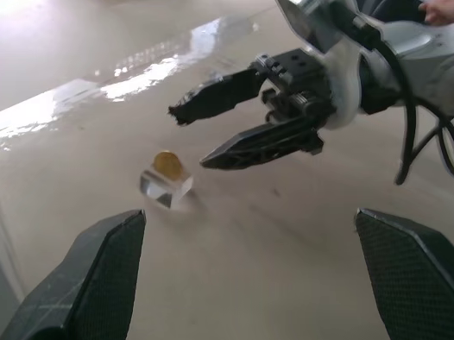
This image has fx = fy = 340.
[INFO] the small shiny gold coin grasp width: 24 millimeters.
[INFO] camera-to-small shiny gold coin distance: 247 millimeters.
